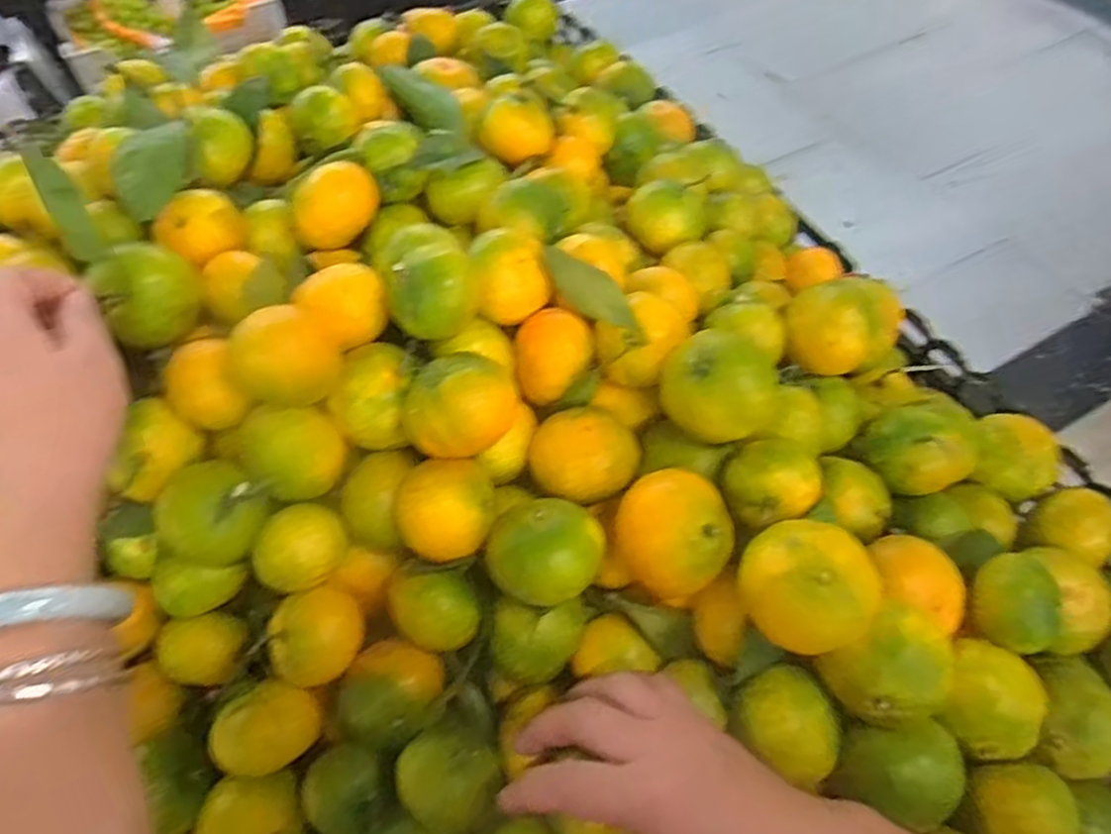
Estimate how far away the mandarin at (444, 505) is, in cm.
39.8
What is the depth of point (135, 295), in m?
0.398
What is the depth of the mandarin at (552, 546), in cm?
38.9
